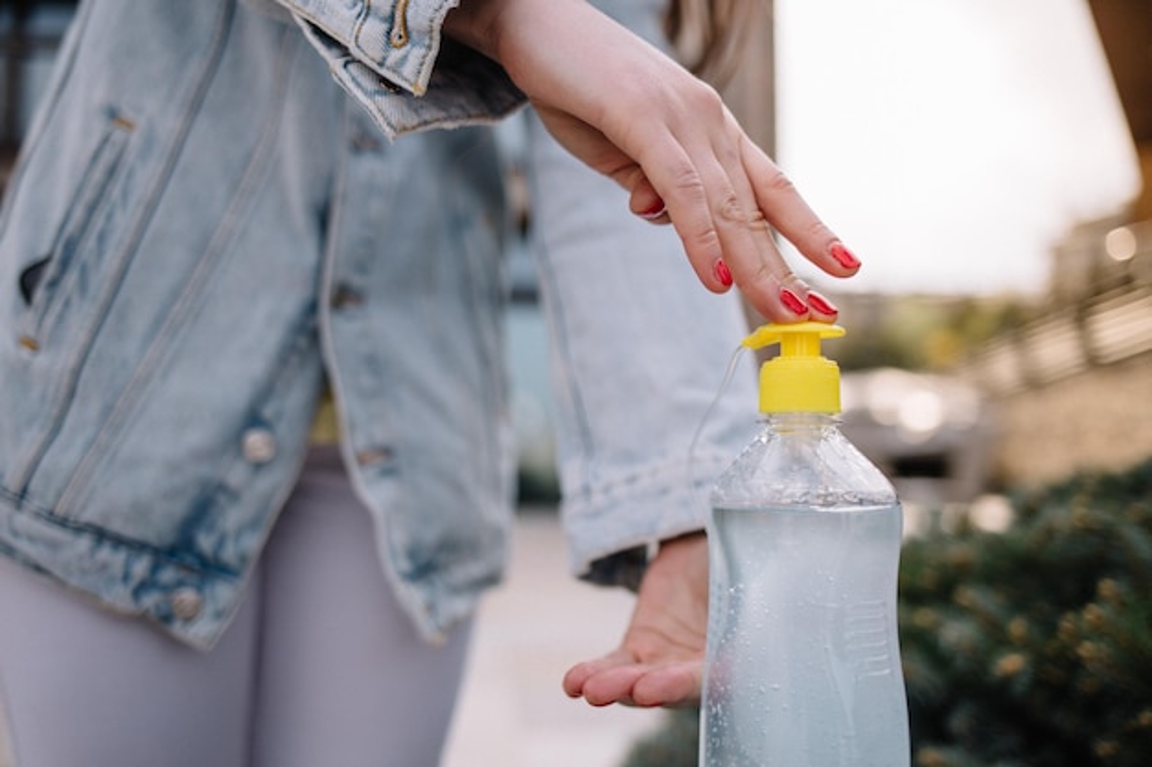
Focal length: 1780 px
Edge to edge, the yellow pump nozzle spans 0.036 meters.
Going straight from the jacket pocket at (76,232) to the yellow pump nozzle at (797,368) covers 0.379 meters.
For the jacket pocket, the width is 0.024 meters.
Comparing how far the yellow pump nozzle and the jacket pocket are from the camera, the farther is the jacket pocket.
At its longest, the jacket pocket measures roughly 0.118 meters.
